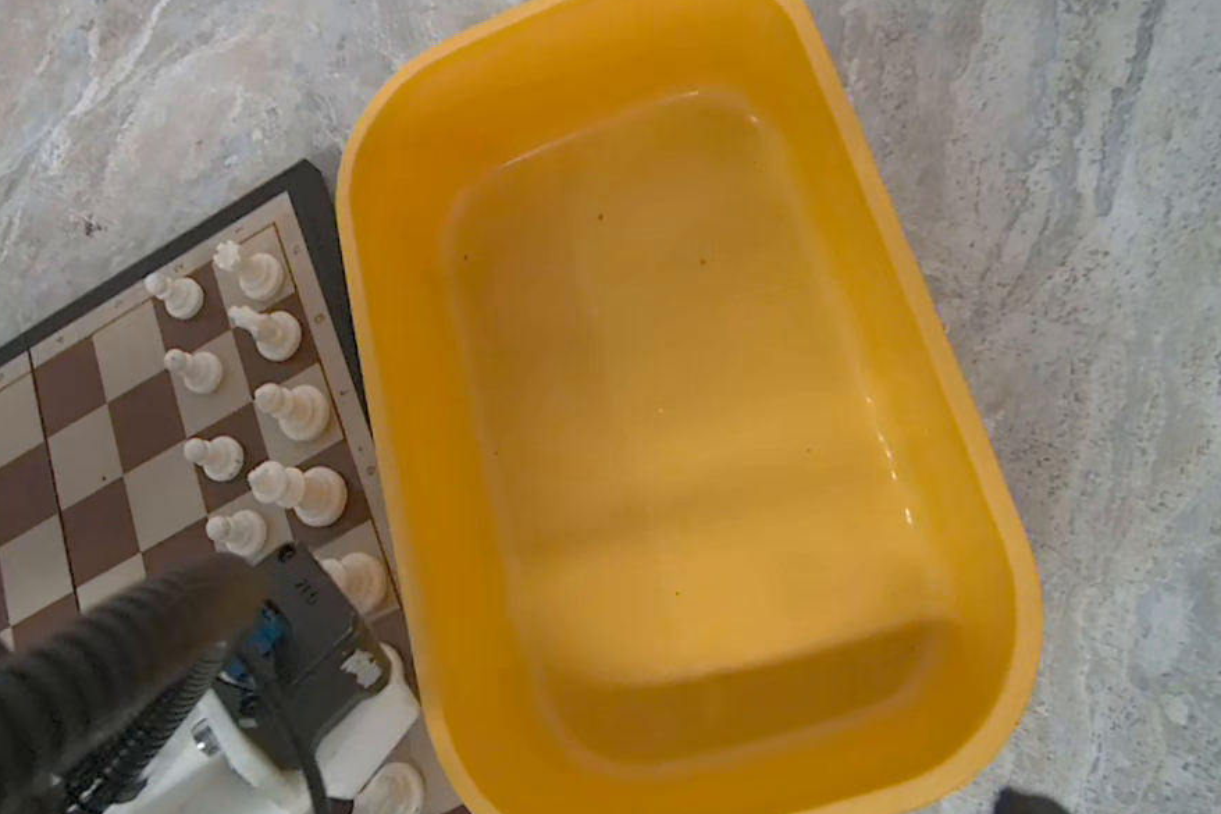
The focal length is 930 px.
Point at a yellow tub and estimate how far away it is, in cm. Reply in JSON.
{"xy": [1006, 573], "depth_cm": 23.3}
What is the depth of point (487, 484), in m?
0.345
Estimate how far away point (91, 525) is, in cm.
37.8
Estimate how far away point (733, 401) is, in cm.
32.7
